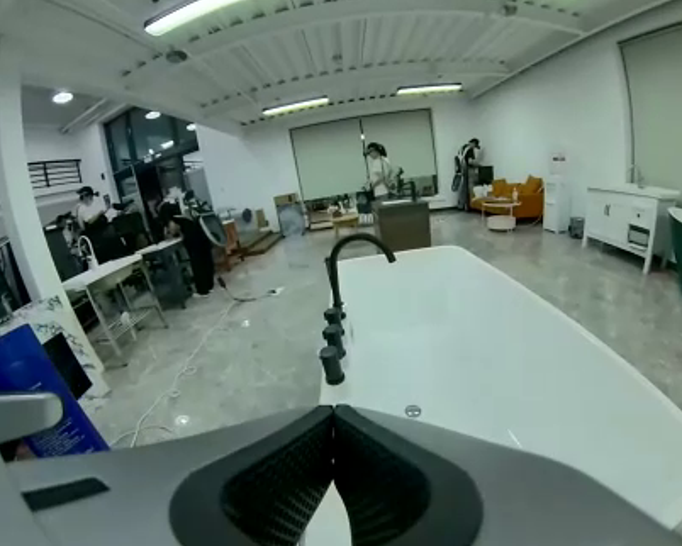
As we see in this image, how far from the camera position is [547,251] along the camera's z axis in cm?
262.6

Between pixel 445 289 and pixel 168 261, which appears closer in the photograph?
pixel 445 289

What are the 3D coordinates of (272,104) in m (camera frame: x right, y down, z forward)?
(-1.292, -3.213, 4.337)

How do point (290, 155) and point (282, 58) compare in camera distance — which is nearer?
point (282, 58)

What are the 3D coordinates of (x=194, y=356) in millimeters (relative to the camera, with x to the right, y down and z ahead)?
(-1104, 620, 1710)

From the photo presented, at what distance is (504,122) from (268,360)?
224.38 inches

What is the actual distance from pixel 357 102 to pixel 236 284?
14.782 feet

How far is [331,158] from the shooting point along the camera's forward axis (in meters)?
5.320

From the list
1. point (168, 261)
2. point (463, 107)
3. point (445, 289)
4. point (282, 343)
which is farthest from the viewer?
point (463, 107)

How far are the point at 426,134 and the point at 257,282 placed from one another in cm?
471.8

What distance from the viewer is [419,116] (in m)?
5.011

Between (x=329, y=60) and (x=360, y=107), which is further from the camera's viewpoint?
(x=360, y=107)

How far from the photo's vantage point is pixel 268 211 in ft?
18.429

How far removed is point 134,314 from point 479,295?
2.835 meters

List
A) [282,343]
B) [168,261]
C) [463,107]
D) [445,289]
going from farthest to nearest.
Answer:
[463,107], [168,261], [282,343], [445,289]

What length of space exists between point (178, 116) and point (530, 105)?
19.163 feet

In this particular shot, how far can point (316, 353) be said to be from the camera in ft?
5.211

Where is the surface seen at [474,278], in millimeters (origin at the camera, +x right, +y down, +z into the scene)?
(613, 23, 1104)

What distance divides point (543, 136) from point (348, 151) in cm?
370.5

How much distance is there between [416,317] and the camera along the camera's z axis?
4.719ft

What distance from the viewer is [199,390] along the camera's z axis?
4.437ft

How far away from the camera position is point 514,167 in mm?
4234

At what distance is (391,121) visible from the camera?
5.072 meters
